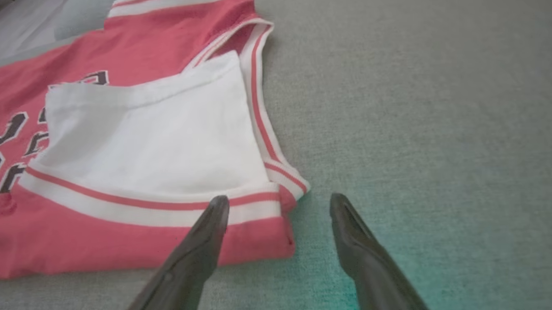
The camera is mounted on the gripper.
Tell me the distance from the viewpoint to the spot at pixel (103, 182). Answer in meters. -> Estimated at 0.139m.
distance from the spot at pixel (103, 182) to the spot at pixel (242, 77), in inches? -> Approximately 4.2in.
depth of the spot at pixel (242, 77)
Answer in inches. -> It's 6.8in away.
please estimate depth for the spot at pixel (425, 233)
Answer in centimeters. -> Its depth is about 11.2cm.
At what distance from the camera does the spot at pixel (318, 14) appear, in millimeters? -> Approximately 241mm.
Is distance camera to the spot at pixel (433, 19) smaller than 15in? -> yes
